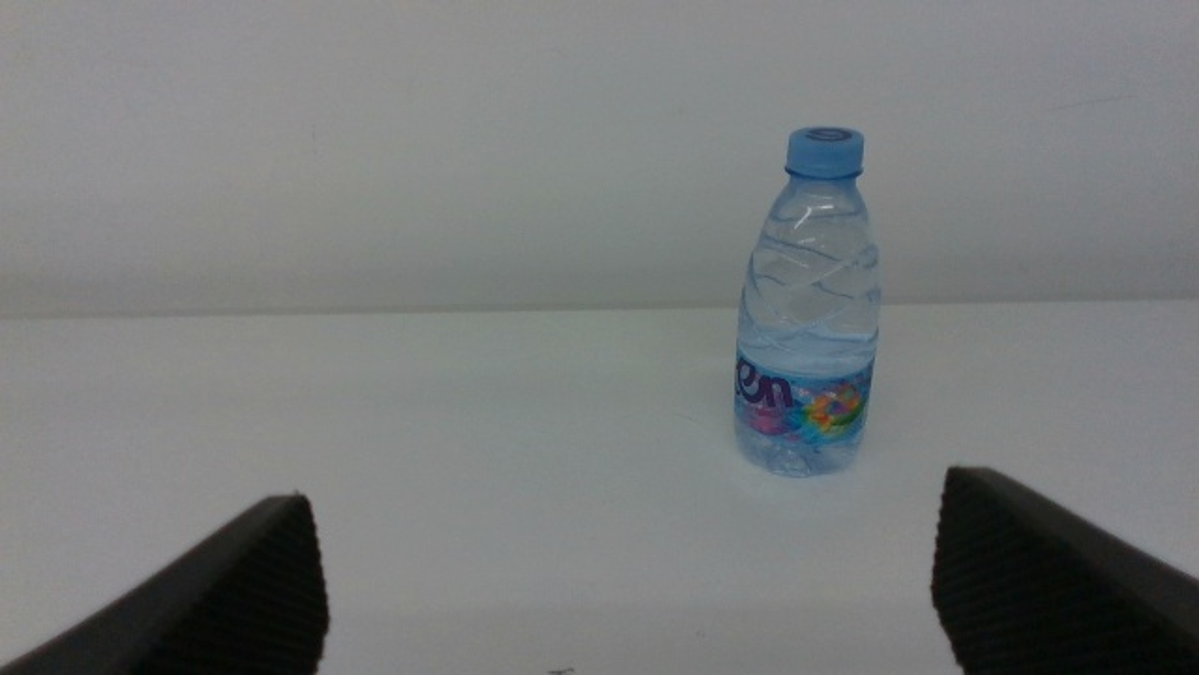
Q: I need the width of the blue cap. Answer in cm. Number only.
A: 3.1
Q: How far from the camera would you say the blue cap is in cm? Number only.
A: 35.5
